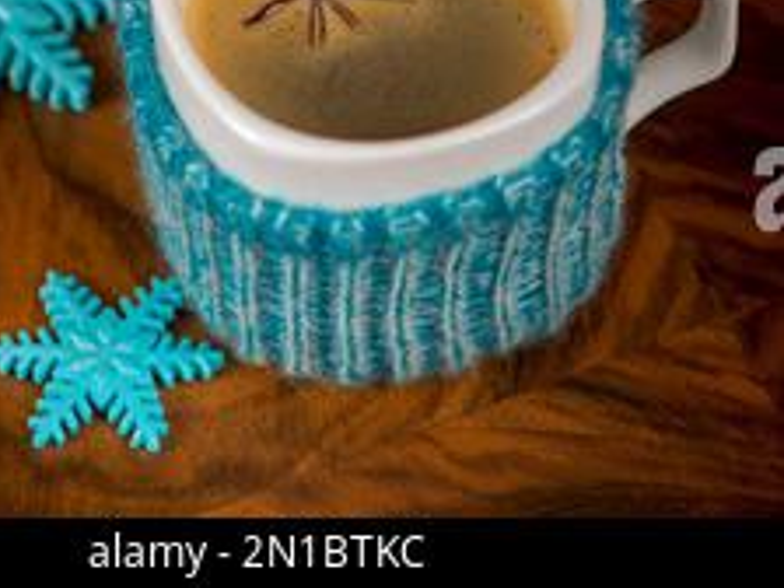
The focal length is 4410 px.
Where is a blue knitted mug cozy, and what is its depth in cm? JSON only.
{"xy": [390, 250], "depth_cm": 74.7}
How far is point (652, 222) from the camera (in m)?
0.81
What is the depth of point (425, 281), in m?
0.76
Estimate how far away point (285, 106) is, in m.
0.77
